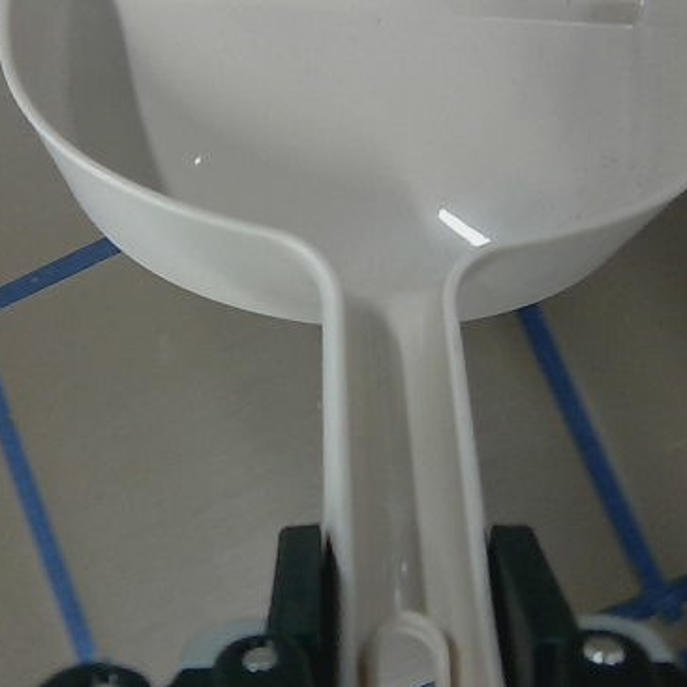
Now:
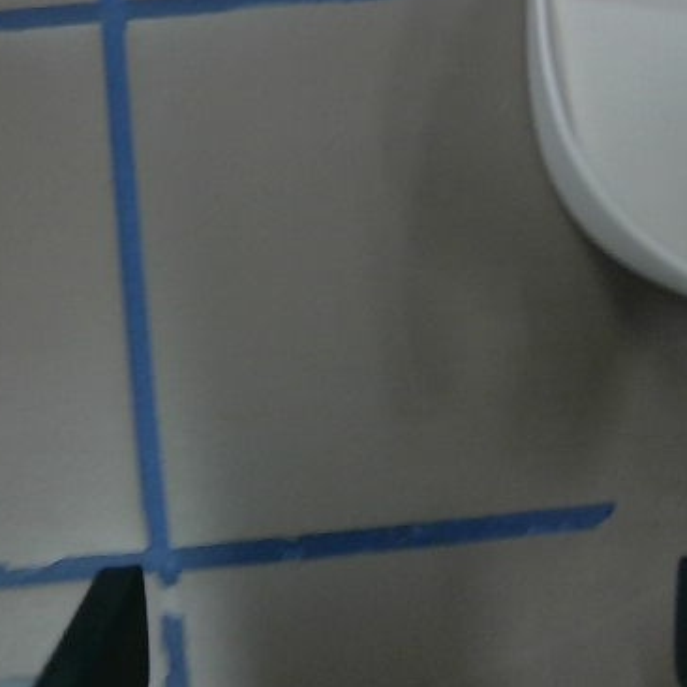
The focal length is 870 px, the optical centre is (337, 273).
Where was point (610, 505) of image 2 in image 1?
out of view
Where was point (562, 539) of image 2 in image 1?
out of view
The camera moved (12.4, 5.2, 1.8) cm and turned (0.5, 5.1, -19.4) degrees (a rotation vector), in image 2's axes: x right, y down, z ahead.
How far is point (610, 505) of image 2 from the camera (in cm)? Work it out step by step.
In image 1: out of view, so can't triangulate
Estimated depth ≈ 35.3 cm
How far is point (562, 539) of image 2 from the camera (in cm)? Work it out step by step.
In image 1: out of view, so can't triangulate
Estimated depth ≈ 35.2 cm
